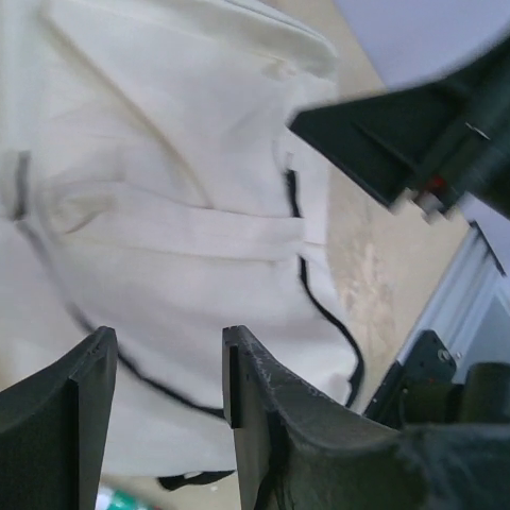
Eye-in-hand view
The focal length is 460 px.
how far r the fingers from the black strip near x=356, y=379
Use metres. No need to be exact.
0.29

